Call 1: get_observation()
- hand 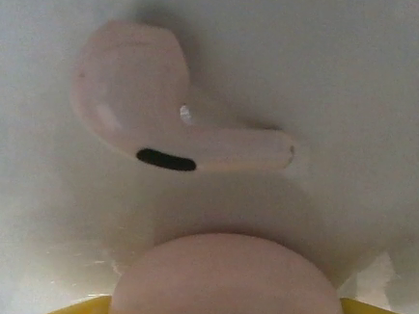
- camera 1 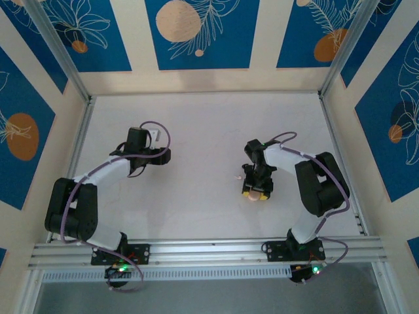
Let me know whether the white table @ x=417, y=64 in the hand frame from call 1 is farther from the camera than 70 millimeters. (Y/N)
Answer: N
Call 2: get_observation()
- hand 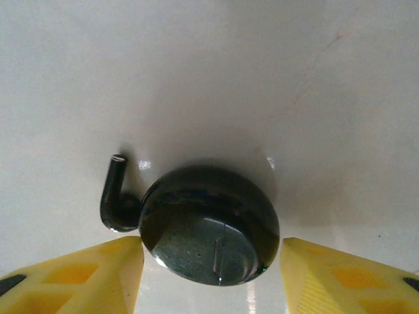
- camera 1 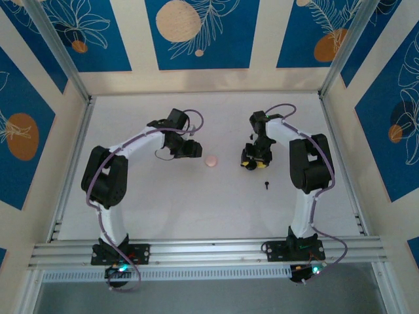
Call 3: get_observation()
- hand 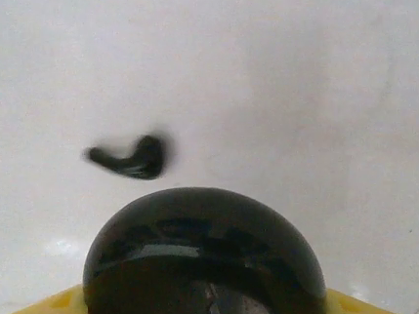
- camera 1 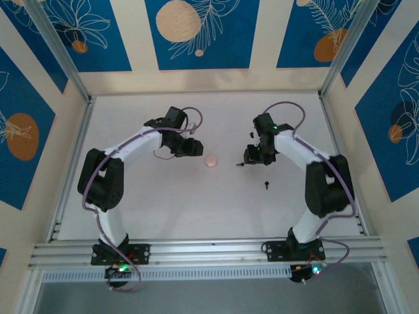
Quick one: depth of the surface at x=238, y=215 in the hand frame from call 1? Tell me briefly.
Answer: Close to 73 millimeters.
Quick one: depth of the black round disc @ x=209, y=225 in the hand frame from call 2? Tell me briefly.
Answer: Close to 78 millimeters.
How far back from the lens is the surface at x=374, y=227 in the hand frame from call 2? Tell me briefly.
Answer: The camera is 92 millimeters from the surface at x=374, y=227 in the hand frame from call 2.
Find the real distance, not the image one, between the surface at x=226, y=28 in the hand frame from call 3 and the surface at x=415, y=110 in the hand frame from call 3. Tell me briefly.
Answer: Just about 68 millimeters.
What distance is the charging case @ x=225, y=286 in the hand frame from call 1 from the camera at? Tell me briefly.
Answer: The depth is 65 millimeters.
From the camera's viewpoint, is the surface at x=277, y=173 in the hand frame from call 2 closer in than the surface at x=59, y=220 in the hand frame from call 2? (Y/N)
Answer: Y
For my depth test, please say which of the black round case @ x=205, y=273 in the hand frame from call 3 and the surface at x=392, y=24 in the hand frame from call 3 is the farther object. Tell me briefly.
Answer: I think the surface at x=392, y=24 in the hand frame from call 3.
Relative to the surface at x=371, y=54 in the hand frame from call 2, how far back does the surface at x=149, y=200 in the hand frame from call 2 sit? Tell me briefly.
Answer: Something like 22 millimeters.
